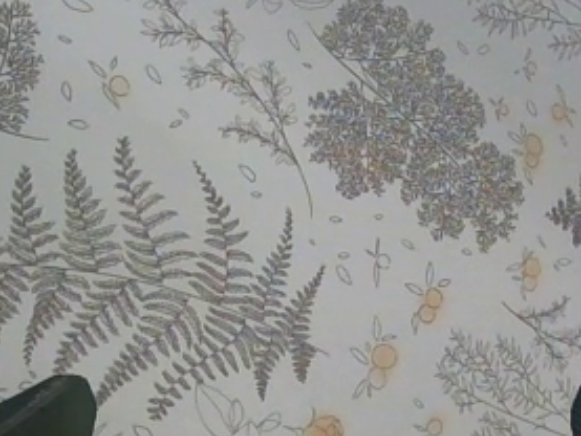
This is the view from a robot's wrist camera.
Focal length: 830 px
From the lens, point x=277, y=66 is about 342 mm away.
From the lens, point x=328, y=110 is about 350 mm away.
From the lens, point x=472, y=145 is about 384 mm away.
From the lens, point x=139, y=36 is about 317 mm away.
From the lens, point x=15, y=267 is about 290 mm away.
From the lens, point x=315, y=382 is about 338 mm away.
